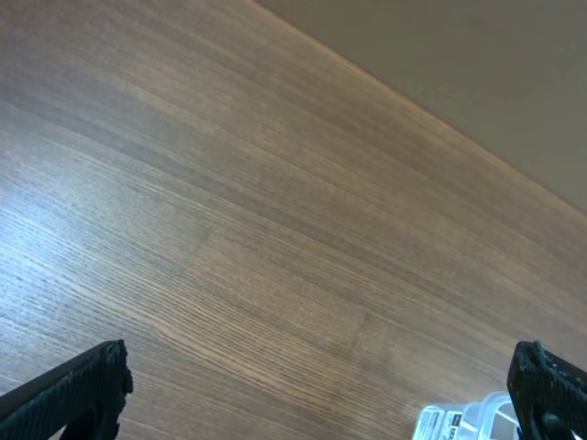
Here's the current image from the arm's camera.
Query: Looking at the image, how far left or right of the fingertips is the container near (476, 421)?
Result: 11.2 cm right
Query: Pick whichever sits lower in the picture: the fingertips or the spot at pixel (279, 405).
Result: The spot at pixel (279, 405)
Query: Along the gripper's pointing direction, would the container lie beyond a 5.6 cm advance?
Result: Yep
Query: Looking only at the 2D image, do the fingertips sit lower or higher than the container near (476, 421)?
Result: Higher
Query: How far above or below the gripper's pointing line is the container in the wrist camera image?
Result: 18.1 cm down
